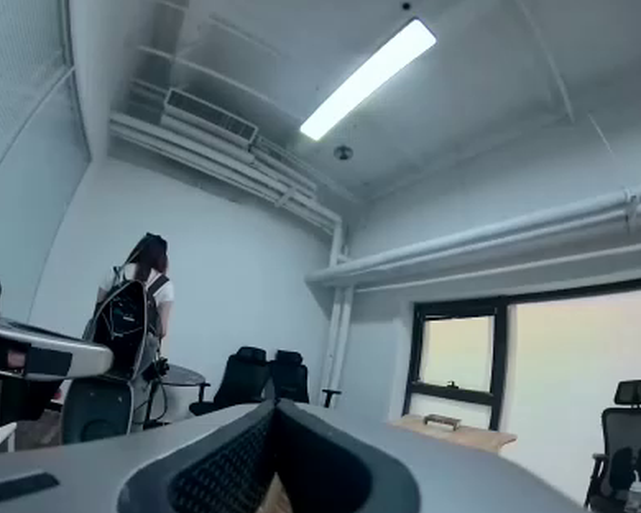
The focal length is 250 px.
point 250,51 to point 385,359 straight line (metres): 3.135
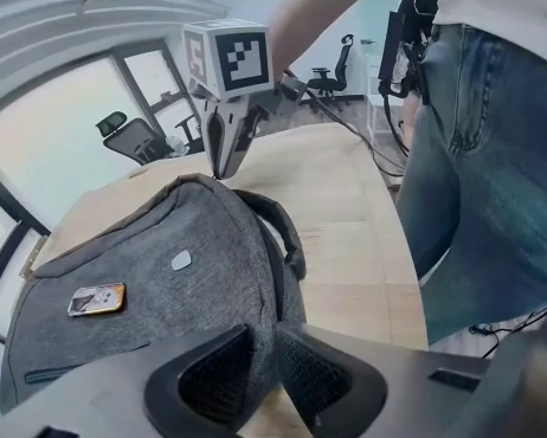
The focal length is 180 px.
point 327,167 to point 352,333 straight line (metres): 0.240
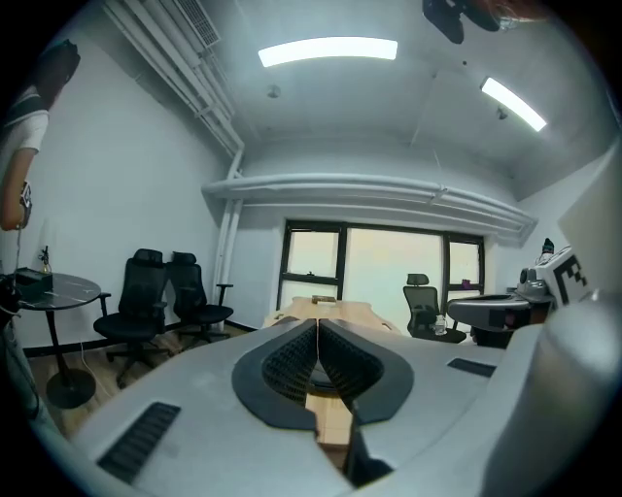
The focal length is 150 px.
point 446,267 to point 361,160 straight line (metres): 2.039
